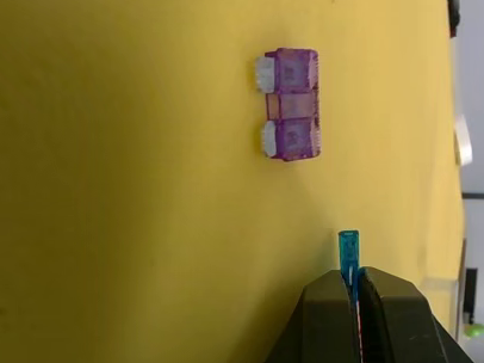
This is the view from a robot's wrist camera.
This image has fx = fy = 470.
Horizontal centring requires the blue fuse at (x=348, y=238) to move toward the left.
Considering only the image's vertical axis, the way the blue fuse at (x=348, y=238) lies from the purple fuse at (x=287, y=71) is down.
